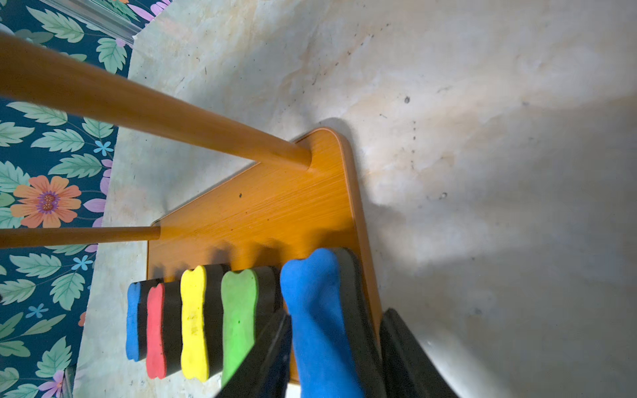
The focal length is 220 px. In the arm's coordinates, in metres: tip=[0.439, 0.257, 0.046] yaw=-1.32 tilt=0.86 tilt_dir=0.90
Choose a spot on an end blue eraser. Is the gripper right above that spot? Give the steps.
End blue eraser: pixel (317, 303)
Spot straight below the gripper: (329, 320)
Gap right in the image ≈ -0.006 m
Gap up in the image ≈ 0.006 m
Image right, in the arm's axes = (cos(yaw), sin(yaw)) = (cos(-1.32), sin(-1.32)) = (0.248, -0.969)
Image up, in the arm's axes = (-sin(yaw), cos(yaw)) = (0.969, 0.248)
Move = gap right · image right + gap up · image up = -0.006 · (0.248, -0.969) + 0.006 · (0.969, 0.248) = (0.004, 0.007) m
Goal = tip + move = (0.439, 0.257) + (0.004, 0.007) = (0.443, 0.264) m
Distance to move = √(0.004² + 0.007²) = 0.008 m
Lined up (within 0.02 m)? 0.008 < 0.02, so yes
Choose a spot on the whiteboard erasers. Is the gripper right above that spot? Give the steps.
Whiteboard erasers: pixel (194, 320)
Spot straight below the gripper: (329, 320)
Gap right in the image ≈ -0.124 m
Gap up in the image ≈ -0.025 m
Image right, in the arm's axes = (cos(yaw), sin(yaw)) = (cos(-1.32), sin(-1.32)) = (0.248, -0.969)
Image up, in the arm's axes = (-sin(yaw), cos(yaw)) = (0.969, 0.248)
Move = gap right · image right + gap up · image up = -0.124 · (0.248, -0.969) + (-0.025) · (0.969, 0.248) = (-0.055, 0.114) m
Goal = tip + move = (0.439, 0.257) + (-0.055, 0.114) = (0.384, 0.371) m
Distance to move = √((-0.055)² + 0.114²) = 0.127 m
Lined up (within 0.02 m)? 0.127 ≥ 0.02, so no
